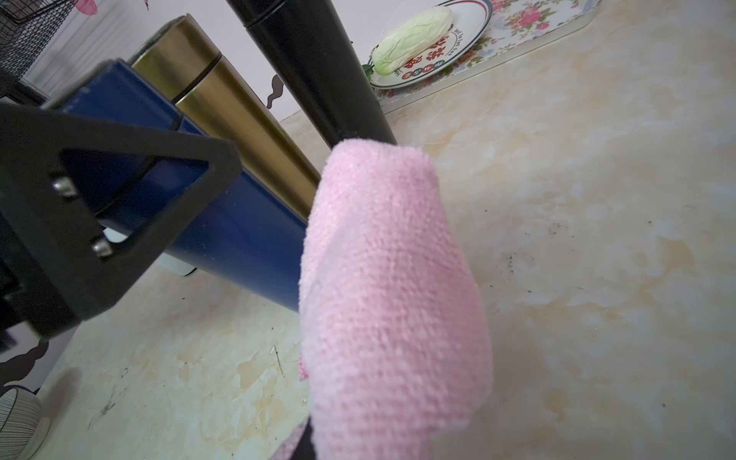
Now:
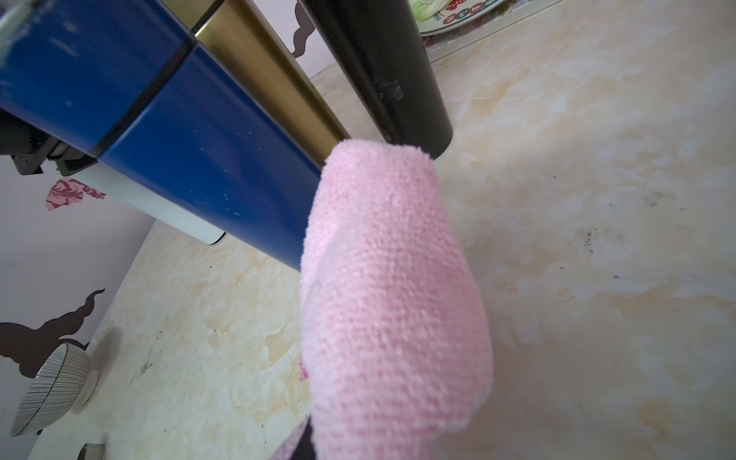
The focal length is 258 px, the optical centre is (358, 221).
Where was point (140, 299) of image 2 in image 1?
[104, 336]
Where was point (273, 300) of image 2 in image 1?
[246, 328]
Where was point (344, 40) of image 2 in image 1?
[311, 101]
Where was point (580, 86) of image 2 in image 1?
[505, 137]
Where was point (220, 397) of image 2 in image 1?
[189, 430]
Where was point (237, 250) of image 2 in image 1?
[211, 281]
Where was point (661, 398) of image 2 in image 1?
[559, 386]
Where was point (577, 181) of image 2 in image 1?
[502, 214]
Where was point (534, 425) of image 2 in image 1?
[470, 421]
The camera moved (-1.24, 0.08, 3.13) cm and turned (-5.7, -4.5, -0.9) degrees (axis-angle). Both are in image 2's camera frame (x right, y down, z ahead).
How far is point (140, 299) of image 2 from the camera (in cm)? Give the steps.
Match in image 1: (104, 336)
Lens distortion: small
With the camera's turn undone = (104, 336) rotated by (5.7, 4.5, 0.9) degrees = (148, 296)
Parallax in x = 148 - 140 = 8 px, too small to triangulate
Depth ≈ 50.8 cm
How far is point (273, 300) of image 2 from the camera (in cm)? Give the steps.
Match in image 1: (246, 328)
Lens distortion: small
With the camera's turn undone = (246, 328) rotated by (5.7, 4.5, 0.9) degrees = (271, 295)
Parallax in y = 295 - 300 = -5 px, too small to triangulate
Depth ≈ 30.0 cm
